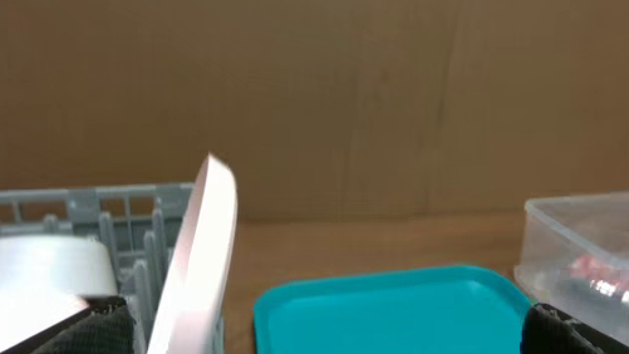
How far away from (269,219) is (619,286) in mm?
455

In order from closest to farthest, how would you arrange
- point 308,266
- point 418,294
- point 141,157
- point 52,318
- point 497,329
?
1. point 52,318
2. point 497,329
3. point 418,294
4. point 308,266
5. point 141,157

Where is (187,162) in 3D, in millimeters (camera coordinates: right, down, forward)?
(-182, -21, 595)

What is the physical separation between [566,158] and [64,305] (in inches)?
29.69

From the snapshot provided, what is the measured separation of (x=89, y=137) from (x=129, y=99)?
77 millimetres

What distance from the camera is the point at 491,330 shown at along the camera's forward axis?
42.2 centimetres

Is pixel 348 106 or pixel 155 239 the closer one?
pixel 155 239

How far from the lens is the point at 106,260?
34.6 centimetres

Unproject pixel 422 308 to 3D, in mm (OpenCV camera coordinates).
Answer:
(122, 148, 455)

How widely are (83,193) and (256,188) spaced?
23.2cm

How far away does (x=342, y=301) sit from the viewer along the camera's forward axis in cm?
46.1

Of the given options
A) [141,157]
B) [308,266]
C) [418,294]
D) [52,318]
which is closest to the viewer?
[52,318]

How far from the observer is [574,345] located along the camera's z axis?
0.075 meters

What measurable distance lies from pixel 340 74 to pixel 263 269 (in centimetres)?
28.9

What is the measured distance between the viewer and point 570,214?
497mm

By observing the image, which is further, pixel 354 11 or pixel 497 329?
pixel 354 11

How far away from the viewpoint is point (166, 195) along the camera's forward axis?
495mm

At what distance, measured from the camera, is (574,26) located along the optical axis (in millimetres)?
614

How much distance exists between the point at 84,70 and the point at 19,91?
0.282ft

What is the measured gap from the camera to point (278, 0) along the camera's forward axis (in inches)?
21.06

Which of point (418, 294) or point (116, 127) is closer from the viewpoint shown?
point (418, 294)

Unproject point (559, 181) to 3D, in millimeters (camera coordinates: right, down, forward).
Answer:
(441, 8, 715)

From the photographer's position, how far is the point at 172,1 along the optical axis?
0.517m
